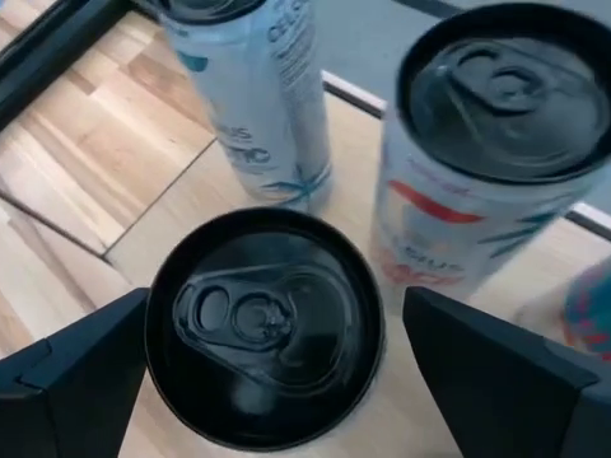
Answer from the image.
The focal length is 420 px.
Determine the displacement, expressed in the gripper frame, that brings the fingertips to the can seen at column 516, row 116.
right by 5.5 cm, up by 4.7 cm, forward by 0.6 cm
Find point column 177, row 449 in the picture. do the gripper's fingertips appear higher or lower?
higher
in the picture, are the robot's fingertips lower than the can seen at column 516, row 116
yes
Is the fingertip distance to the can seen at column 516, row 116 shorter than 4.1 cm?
no
